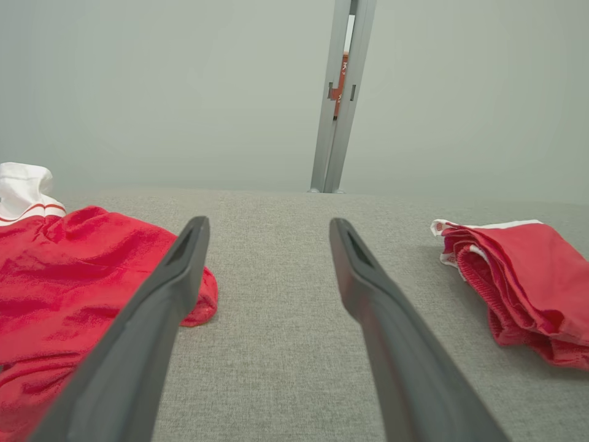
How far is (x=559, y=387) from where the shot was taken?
0.757ft

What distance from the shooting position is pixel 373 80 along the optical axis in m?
0.677

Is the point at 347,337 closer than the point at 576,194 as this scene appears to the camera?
Yes

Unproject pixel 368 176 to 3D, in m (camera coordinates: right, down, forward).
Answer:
(0.188, -0.116, 0.800)

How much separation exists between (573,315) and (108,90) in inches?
31.35

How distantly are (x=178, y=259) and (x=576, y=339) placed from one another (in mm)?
264

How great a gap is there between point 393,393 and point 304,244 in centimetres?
27.5

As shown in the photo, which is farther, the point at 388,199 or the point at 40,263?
the point at 388,199

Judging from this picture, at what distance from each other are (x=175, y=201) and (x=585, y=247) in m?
0.539

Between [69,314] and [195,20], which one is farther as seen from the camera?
[195,20]

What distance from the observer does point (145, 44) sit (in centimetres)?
57.0

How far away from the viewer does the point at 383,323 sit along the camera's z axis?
0.072 metres

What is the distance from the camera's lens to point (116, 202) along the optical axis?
389 millimetres

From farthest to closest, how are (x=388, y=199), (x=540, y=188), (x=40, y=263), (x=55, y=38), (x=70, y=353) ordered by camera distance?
(x=540, y=188)
(x=55, y=38)
(x=388, y=199)
(x=40, y=263)
(x=70, y=353)

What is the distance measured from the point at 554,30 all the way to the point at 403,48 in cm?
33.7

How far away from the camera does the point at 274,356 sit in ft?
0.721

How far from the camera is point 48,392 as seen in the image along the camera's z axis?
15.4 centimetres

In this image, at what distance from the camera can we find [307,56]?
63.2 cm

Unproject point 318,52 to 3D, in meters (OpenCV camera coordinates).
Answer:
(0.050, -0.358, 0.632)

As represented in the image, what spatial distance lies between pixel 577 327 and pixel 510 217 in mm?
301

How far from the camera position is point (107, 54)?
56.6 cm

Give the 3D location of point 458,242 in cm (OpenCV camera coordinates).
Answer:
(15.2, 2.0, 30.0)

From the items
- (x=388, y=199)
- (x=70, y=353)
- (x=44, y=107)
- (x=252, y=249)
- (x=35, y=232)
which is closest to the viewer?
(x=70, y=353)
